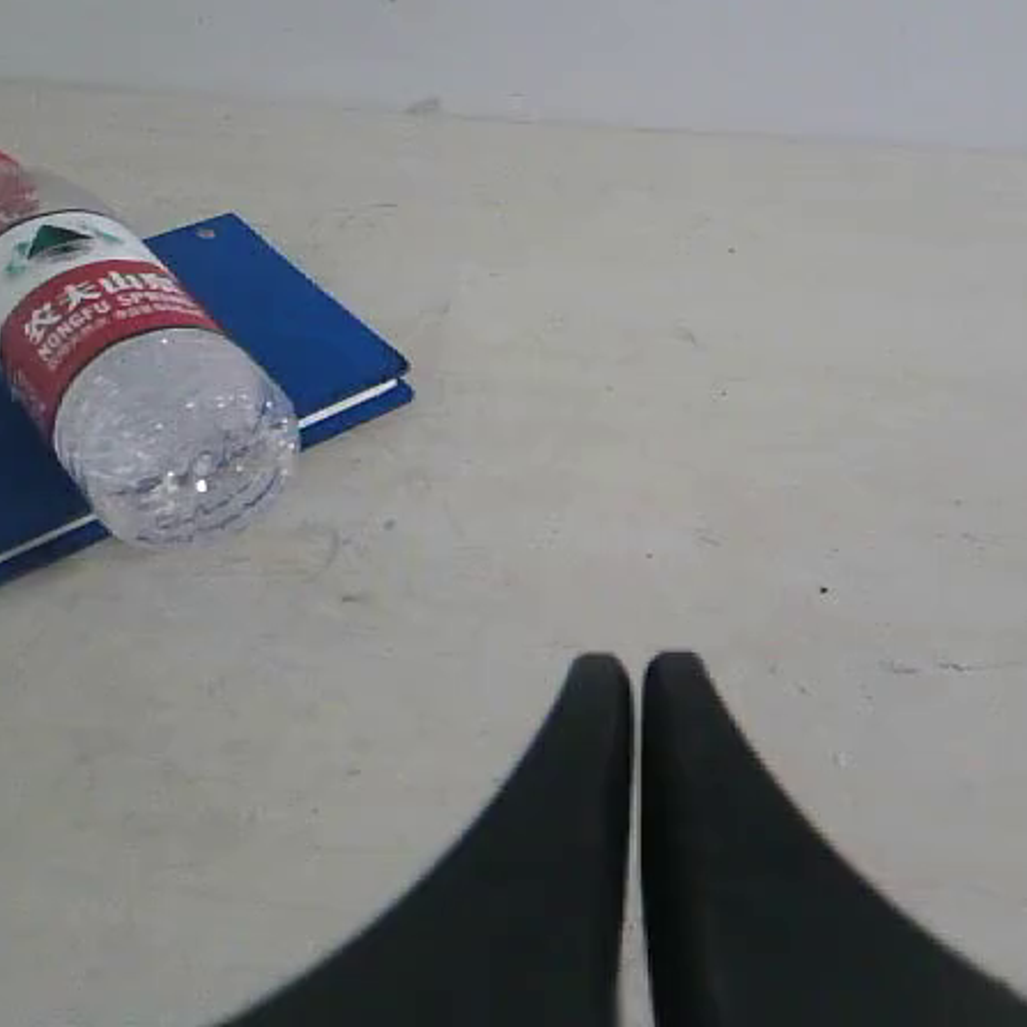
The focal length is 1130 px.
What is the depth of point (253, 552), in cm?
37.7
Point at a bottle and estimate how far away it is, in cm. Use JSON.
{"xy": [122, 354], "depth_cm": 32.1}
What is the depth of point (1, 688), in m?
0.33
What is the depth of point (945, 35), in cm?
60.4
